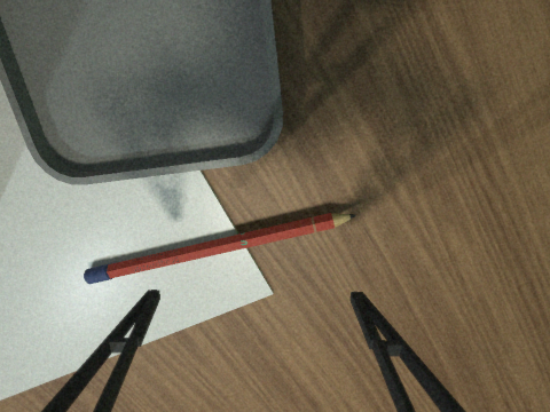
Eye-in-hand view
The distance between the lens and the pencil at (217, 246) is 173 millimetres.
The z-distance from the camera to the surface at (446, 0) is 142 millimetres.
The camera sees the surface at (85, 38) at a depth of 139 millimetres.
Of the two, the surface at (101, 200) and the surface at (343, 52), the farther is the surface at (101, 200).
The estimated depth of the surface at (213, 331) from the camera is 208 millimetres.
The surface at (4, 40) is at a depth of 136 millimetres.
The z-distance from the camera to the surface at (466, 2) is 143 millimetres.
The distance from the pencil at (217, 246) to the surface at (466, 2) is 151 millimetres.
